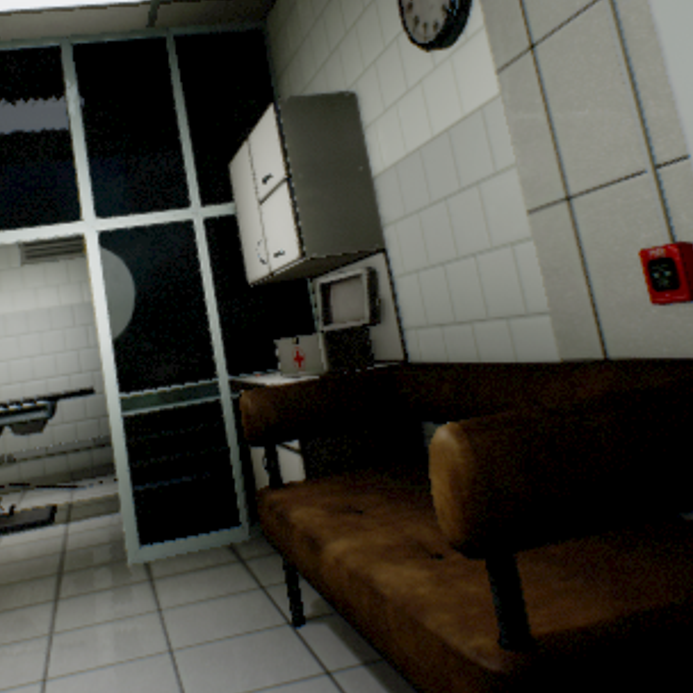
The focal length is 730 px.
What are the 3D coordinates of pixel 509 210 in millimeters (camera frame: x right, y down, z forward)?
(540, -483, 2613)

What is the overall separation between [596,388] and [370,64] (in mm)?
1953

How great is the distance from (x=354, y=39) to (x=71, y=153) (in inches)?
77.1

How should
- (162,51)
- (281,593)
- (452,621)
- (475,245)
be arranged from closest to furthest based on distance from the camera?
(452,621), (475,245), (281,593), (162,51)

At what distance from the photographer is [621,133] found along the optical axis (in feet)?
6.79

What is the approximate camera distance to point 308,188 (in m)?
3.46

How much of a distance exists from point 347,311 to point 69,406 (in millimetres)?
4812

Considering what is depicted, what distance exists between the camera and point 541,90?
232 cm

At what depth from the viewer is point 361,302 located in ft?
12.5

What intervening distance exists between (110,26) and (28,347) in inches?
168

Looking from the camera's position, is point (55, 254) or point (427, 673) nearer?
point (427, 673)

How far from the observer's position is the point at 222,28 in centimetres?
458

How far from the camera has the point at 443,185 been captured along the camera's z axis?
2983 mm

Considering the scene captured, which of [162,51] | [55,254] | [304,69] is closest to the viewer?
[304,69]

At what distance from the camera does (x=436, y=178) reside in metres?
3.02

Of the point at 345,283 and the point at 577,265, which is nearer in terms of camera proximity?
the point at 577,265

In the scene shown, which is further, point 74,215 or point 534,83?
point 74,215

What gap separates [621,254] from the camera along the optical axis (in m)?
2.18

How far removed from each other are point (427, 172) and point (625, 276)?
1.12 metres

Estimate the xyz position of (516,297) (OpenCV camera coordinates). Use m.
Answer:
(0.56, -0.19, 2.69)

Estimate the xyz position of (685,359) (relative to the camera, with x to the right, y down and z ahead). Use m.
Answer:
(0.83, 0.01, 2.07)

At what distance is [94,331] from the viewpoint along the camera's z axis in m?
7.69

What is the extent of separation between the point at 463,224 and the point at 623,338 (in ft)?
2.78
